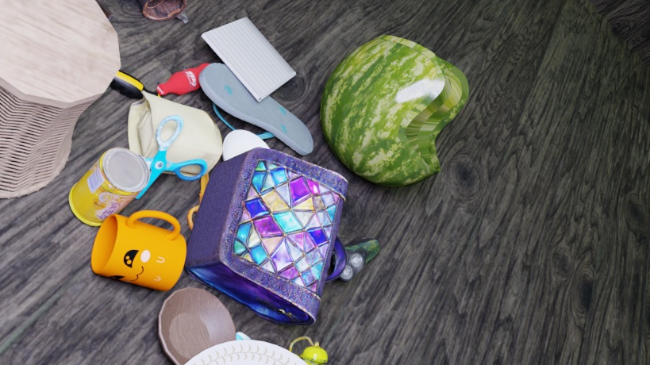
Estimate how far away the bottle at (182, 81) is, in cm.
116.4
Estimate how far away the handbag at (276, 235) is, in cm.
101.5
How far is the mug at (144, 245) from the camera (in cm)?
91.9
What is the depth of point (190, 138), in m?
1.03
